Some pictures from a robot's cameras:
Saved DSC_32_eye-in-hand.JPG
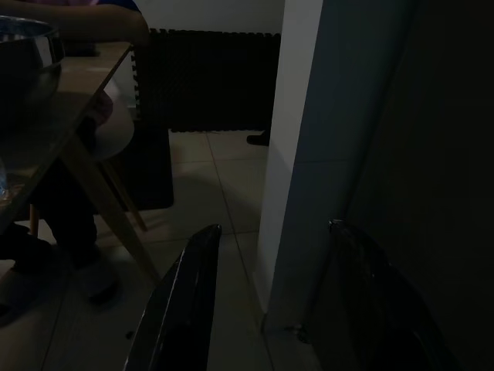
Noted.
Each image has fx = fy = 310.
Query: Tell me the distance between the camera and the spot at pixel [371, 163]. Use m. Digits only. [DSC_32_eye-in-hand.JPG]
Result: 0.523
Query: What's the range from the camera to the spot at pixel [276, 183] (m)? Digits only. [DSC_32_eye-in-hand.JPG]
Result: 0.653
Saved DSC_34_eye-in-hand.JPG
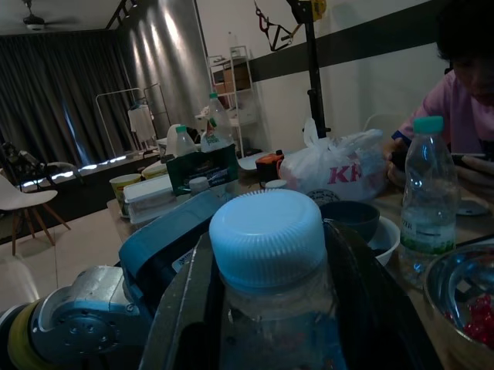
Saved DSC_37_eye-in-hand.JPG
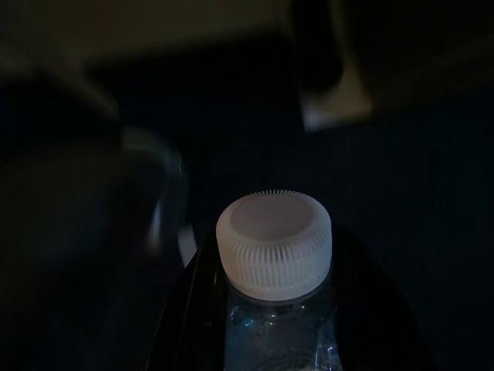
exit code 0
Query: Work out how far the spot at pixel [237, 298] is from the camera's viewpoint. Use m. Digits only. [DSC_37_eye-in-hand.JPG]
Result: 0.077
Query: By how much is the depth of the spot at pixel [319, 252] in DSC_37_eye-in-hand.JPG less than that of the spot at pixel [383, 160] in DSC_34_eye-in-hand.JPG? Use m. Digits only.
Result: 0.613
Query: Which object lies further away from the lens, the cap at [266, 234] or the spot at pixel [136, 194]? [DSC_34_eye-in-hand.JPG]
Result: spot at pixel [136, 194]
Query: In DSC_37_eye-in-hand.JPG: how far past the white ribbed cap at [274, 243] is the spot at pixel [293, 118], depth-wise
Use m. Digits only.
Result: 0.547
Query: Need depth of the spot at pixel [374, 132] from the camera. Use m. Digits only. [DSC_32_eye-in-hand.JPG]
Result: 0.508
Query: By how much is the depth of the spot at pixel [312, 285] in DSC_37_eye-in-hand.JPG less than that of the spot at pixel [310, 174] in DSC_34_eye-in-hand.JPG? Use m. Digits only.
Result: 0.591
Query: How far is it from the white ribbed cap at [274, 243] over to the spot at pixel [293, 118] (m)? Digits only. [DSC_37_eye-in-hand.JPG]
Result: 0.572
